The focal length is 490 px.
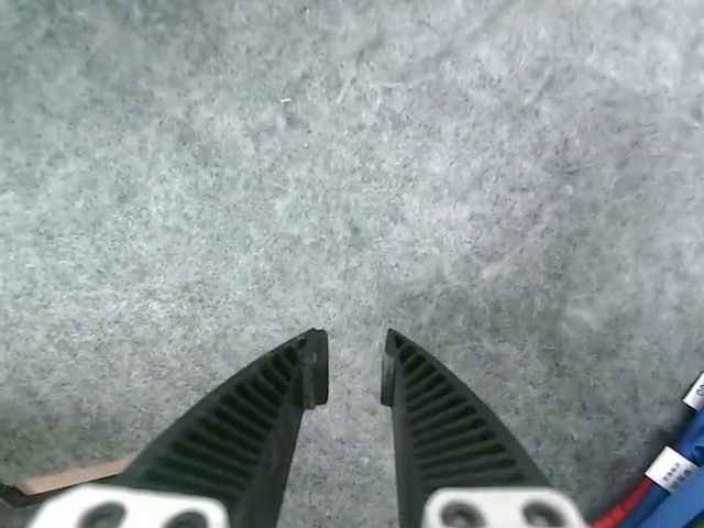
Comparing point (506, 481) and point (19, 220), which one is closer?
point (506, 481)

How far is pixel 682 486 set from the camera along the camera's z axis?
174 millimetres

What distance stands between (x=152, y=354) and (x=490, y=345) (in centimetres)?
12.1

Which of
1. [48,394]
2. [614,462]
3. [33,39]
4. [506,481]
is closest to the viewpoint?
[506,481]

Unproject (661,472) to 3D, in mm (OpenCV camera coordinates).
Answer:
(110, 77, 183)

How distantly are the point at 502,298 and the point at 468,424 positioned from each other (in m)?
0.093

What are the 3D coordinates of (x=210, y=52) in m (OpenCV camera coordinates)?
(-0.047, -0.066, 0.154)

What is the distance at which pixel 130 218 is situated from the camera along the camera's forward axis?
16.1cm

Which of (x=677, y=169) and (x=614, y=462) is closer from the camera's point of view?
(x=677, y=169)

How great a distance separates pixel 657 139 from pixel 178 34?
0.166m

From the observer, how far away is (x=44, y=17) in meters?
0.147

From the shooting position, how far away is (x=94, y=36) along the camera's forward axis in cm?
15.0

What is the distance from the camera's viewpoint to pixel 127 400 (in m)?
0.173

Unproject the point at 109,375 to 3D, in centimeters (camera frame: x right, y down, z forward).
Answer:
(-8.7, 3.8, 17.0)

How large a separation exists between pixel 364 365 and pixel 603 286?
0.094 metres

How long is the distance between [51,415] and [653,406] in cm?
22.5

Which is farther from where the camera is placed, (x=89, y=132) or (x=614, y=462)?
(x=614, y=462)

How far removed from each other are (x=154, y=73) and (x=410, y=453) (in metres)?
0.134

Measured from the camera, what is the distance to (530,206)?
177mm

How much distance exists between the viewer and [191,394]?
0.175m

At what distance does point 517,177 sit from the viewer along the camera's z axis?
6.87 inches

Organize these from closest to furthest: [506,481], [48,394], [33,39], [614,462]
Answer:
[506,481] → [33,39] → [48,394] → [614,462]

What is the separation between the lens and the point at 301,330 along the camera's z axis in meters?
0.175
